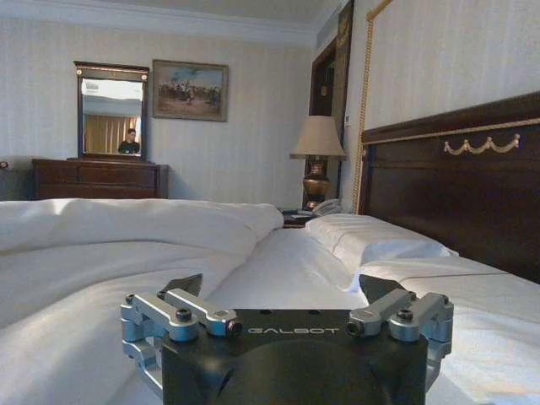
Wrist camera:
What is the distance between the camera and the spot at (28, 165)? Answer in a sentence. Along the camera's viewing axis, the spot at (28, 165) is 2.98 meters out.
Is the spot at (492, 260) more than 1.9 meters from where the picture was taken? No
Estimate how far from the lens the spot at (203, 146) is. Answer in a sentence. The depth of the spot at (203, 146) is 3.61 meters.
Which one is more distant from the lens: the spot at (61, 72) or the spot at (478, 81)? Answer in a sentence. Between the spot at (61, 72) and the spot at (478, 81), the one lying at greater depth is the spot at (61, 72).
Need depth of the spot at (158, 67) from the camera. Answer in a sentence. From the viewpoint of this photo, the spot at (158, 67) is 3.44 meters away.
